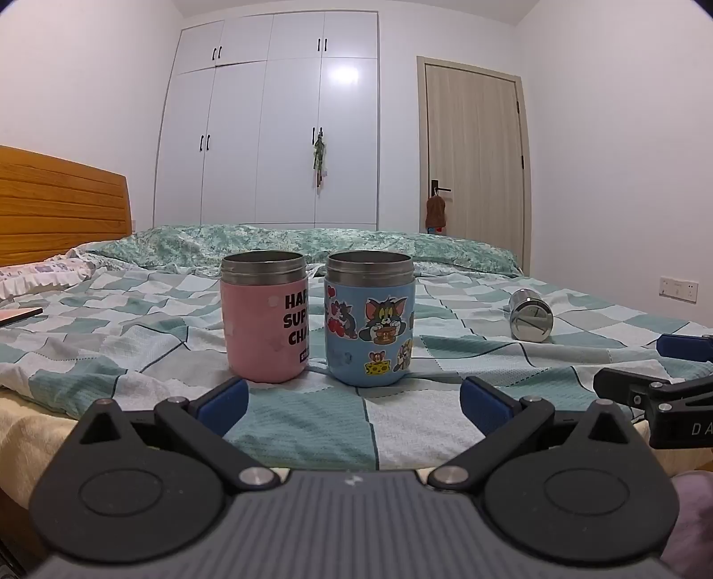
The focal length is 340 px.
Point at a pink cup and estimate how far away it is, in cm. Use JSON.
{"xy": [265, 316], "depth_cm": 27.6}
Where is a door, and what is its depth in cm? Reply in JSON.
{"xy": [475, 155], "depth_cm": 226.6}
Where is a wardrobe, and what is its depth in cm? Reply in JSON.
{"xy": [272, 124], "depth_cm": 216.4}
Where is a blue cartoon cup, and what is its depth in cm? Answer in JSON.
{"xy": [369, 318], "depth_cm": 27.1}
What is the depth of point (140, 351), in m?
0.303
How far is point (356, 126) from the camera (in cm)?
219.7
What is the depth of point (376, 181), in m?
2.269
